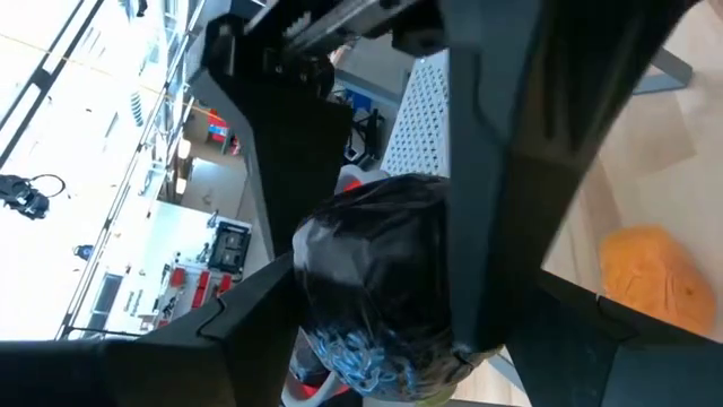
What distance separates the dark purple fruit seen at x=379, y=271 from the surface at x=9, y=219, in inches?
182.8 inches
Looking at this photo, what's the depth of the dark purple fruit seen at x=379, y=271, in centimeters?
7.8 centimeters
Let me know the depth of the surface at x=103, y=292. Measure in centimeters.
390.9 centimeters
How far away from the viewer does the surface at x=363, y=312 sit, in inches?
3.2 inches
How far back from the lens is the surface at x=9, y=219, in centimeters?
335.4 centimeters
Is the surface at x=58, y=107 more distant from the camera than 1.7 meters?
yes
